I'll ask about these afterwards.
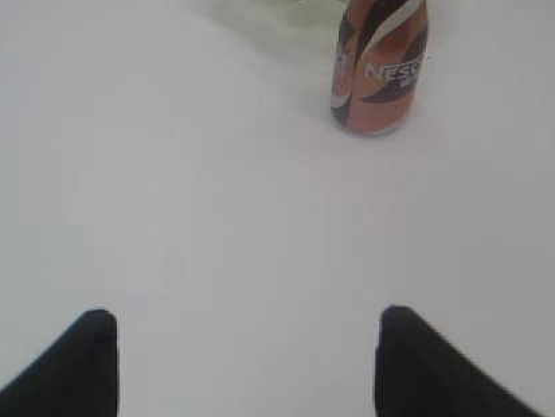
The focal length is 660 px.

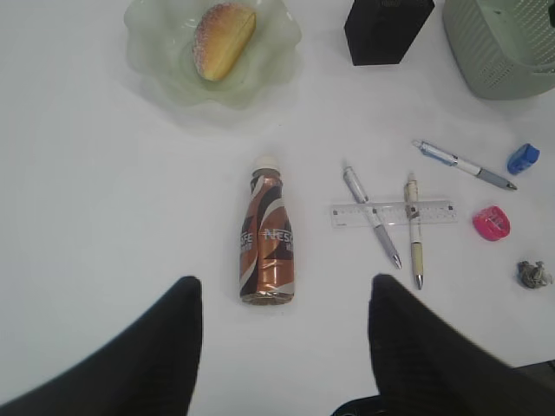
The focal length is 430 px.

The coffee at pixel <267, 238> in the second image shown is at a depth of 43.7 cm.
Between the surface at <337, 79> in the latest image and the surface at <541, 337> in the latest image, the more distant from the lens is the surface at <337, 79> in the latest image.
